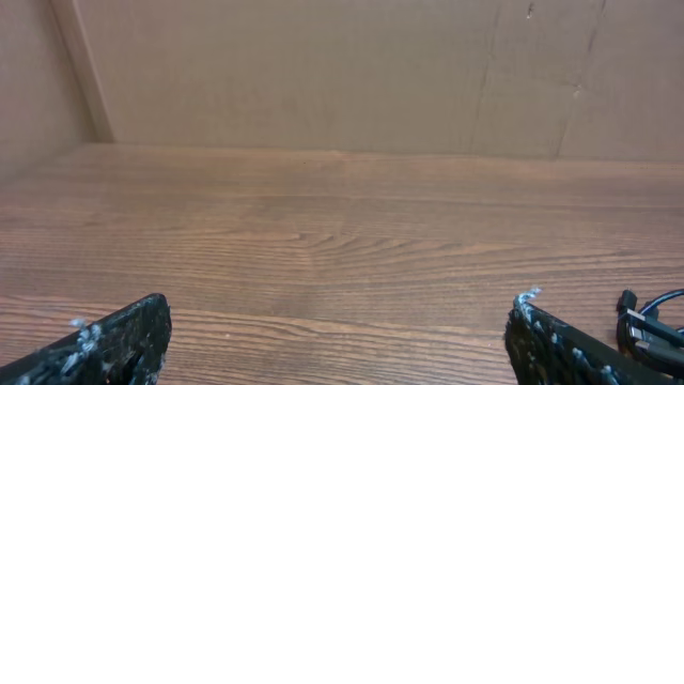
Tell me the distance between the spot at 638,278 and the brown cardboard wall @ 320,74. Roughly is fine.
490 mm
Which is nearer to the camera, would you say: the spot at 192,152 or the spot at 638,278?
the spot at 638,278
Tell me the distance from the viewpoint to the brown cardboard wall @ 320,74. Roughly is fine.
570 mm
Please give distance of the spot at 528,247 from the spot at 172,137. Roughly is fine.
614 mm
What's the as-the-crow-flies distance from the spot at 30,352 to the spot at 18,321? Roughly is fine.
47 mm
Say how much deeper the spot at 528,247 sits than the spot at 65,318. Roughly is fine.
78 mm
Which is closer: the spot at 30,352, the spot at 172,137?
the spot at 30,352
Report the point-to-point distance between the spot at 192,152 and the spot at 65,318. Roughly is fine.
371 mm
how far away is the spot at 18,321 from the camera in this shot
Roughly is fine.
303 mm
